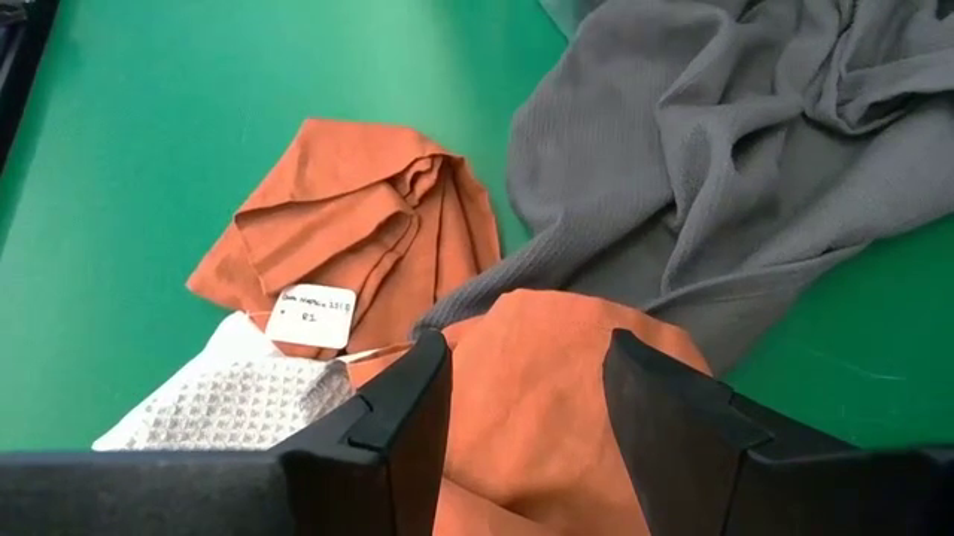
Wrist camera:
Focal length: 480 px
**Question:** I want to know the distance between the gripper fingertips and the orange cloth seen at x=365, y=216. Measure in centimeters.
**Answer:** 21

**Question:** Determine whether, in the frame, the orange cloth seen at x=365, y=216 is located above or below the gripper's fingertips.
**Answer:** above

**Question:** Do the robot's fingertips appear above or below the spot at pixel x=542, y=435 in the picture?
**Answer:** above

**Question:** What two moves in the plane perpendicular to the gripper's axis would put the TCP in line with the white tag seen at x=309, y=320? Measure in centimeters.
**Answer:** 11 left and 7 down

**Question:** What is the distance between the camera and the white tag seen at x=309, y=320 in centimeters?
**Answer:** 28

